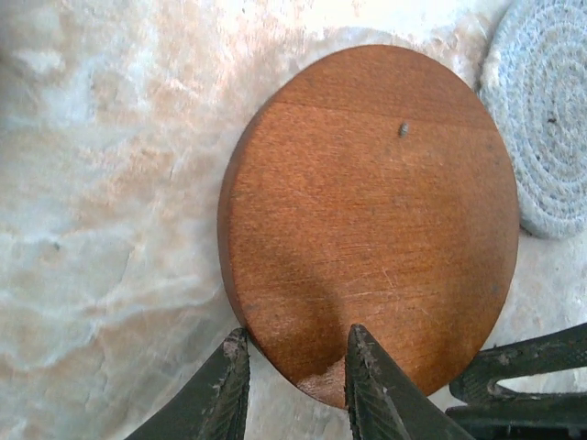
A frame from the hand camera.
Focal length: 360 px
From where this photo was taken, how far away is the grey woven coaster @ (x=541, y=119)? No need to be exact.
Answer:
about 14 centimetres
Order the spot at pixel (x=162, y=389) and the spot at pixel (x=458, y=93) by distance to the camera: which is closest?
Answer:
the spot at pixel (x=162, y=389)
What's the straight distance from the round wooden coaster @ (x=367, y=220) over to the grey woven coaster @ (x=541, y=119)? No need to be exact.
Answer:
about 10 centimetres
Need depth of the round wooden coaster @ (x=367, y=220) from the camera. No need to be exact.
Answer:
about 10 centimetres
How far from the camera would you say the spot at pixel (x=543, y=320) is? No need to be exact.
Answer:
about 16 centimetres
how far the spot at pixel (x=458, y=93) from the spot at pixel (x=404, y=249)
No need to be exact.
Answer:
about 6 centimetres
Tell me how far into the scene the spot at pixel (x=468, y=302) sits, measured from the camera. No need to be exact.
Answer:
about 12 centimetres
